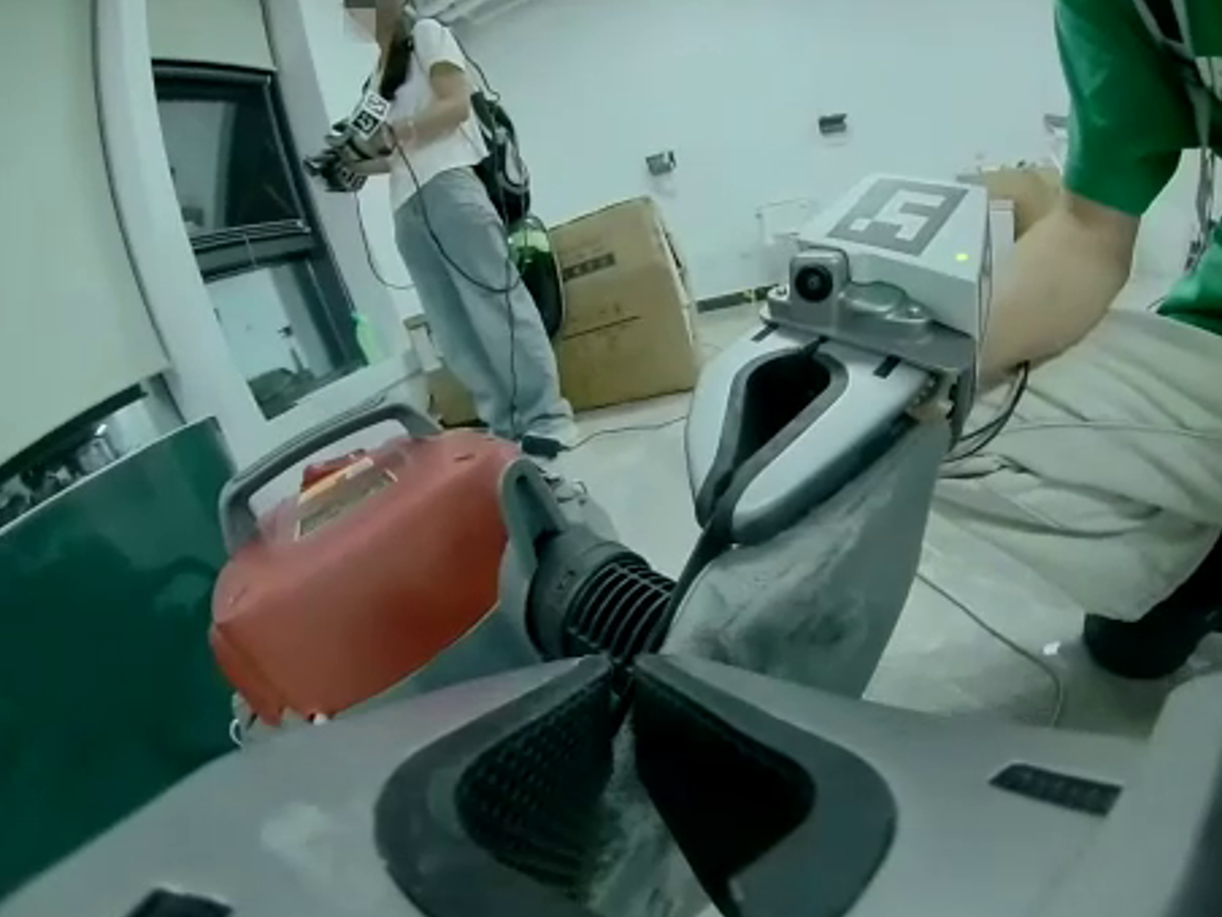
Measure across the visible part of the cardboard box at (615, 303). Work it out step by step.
Actual span ≈ 41.5 cm
Edges: (566, 312), (688, 290)
Span in the image = √((688 − 566)² + (312 − 290)²) = 124 px
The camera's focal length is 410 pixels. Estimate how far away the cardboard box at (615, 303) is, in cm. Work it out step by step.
Depth = focal length × actual span / span in the image = 410 × 41.5 / 124 = 137.2 cm
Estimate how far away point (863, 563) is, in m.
0.135
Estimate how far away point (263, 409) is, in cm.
126.4
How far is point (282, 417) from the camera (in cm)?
106.1
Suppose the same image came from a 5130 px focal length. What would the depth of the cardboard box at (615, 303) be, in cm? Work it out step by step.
Depth = focal length × actual span / span in the image = 5130 × 41.5 / 124 = 1716.9 cm
